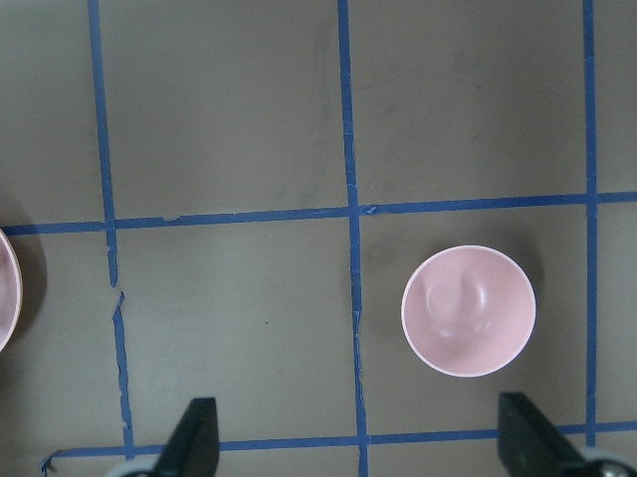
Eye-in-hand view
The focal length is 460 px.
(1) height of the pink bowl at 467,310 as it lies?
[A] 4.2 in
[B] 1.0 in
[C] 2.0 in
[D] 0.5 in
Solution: [C]
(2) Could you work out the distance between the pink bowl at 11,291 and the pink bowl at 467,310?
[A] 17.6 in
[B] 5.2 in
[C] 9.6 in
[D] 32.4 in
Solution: [A]
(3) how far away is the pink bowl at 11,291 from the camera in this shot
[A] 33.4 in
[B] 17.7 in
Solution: [B]
